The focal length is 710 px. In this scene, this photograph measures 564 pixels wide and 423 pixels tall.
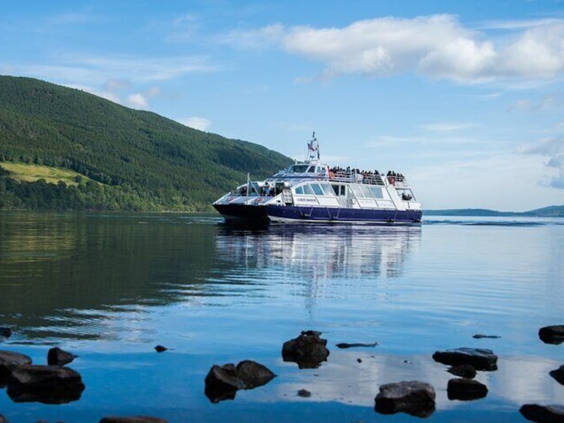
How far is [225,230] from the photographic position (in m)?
77.7

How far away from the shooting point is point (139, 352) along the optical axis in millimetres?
15788

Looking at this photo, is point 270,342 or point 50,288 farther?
point 50,288

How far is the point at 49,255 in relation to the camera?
38492 millimetres

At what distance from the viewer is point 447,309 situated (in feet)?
77.0

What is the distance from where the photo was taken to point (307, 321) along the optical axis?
20.4m

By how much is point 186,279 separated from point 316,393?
17.0m

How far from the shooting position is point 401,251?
50884mm

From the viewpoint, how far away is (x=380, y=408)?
1253 centimetres

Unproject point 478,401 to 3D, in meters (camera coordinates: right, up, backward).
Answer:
(3.59, -3.49, -13.14)

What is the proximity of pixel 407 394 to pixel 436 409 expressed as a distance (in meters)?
0.55

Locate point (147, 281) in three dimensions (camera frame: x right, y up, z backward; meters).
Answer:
(-5.41, -2.83, -28.53)

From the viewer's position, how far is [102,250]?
44.1 metres

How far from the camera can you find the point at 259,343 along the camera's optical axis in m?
17.2

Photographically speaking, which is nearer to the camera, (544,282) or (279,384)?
(279,384)

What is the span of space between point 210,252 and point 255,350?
93.6ft

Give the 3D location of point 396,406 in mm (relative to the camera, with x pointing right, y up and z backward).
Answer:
(2013, -3436, -12578)

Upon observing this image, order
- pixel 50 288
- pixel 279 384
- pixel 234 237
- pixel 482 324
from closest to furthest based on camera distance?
pixel 279 384 < pixel 482 324 < pixel 50 288 < pixel 234 237

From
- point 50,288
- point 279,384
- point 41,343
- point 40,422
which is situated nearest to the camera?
point 40,422

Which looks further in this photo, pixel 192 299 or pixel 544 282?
pixel 544 282

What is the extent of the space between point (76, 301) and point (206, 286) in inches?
242

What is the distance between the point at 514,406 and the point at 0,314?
1397cm

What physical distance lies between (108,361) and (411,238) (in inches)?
2344
